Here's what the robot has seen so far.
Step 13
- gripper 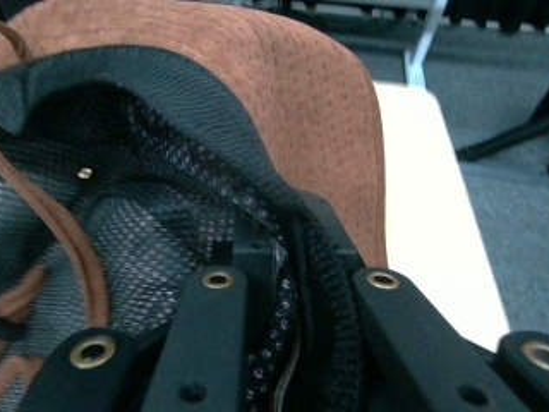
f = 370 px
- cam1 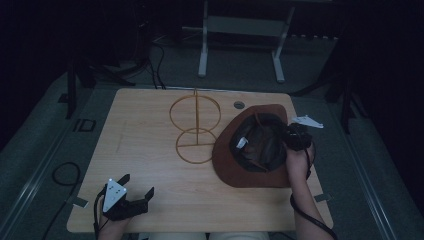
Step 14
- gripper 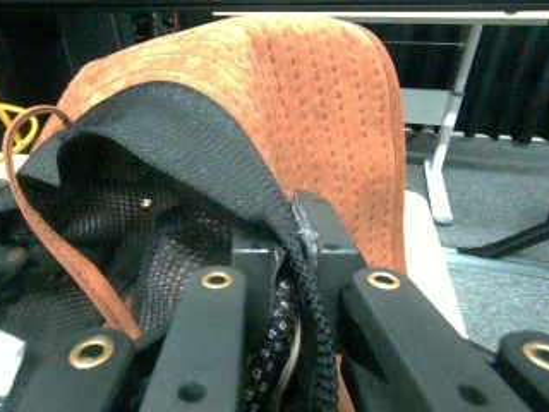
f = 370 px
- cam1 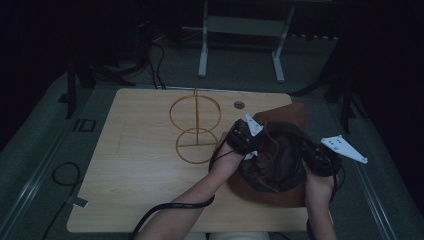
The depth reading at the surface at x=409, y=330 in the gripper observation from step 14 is 6 centimeters.
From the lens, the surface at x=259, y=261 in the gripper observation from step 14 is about 8 centimeters away.
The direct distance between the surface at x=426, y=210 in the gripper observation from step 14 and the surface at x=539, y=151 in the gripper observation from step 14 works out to 193 centimeters.
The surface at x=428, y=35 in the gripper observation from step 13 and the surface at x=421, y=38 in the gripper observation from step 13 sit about 3 centimeters from each other.
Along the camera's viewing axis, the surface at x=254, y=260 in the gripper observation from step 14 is 8 centimeters out.
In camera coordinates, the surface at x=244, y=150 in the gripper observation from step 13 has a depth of 9 centimeters.
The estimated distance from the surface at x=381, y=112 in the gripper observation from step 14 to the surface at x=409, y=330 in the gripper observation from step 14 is 13 centimeters.
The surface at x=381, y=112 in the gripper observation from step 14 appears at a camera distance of 18 centimeters.
